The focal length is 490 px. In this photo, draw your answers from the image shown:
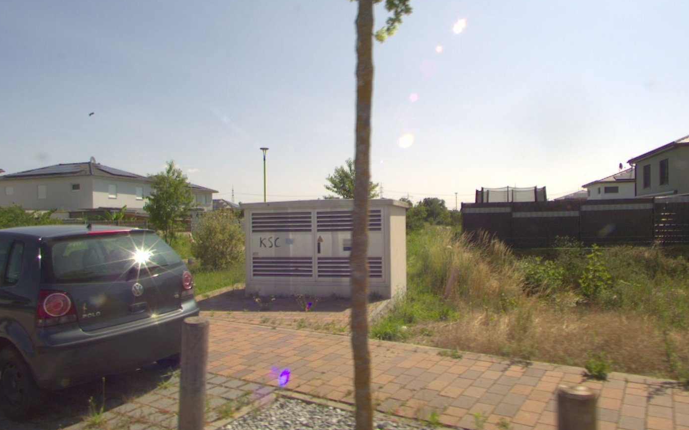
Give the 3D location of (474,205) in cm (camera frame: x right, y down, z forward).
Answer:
(536, -39, 2003)

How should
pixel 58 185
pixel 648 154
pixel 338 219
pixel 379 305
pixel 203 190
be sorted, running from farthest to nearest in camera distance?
1. pixel 203 190
2. pixel 58 185
3. pixel 648 154
4. pixel 338 219
5. pixel 379 305

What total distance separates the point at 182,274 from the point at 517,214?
17291 mm

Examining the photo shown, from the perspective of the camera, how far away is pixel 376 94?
2512 mm

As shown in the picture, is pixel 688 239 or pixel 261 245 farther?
pixel 688 239

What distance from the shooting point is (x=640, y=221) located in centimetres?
1841

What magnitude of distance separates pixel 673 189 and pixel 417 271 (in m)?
31.8

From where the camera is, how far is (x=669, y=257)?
681 inches

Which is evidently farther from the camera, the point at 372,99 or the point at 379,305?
the point at 379,305

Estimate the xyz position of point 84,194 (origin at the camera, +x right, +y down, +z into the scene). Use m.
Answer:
(-23.75, -1.79, 44.25)

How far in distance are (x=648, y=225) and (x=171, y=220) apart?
21.7 m

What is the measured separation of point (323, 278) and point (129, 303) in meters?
5.01

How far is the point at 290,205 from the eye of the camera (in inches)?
351

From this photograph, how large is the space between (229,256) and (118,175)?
124 ft

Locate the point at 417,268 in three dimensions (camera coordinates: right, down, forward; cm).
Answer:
(183, 129, 1211)

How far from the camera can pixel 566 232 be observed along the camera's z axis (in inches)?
753

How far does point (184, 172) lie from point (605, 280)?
20191 millimetres

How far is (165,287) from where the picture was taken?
4.47 metres

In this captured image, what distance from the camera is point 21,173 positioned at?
48.1 m

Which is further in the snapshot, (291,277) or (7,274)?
(291,277)

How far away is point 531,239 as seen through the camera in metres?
19.5

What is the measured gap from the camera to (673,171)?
3499 cm

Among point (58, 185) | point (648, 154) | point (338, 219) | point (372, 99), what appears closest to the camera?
point (372, 99)
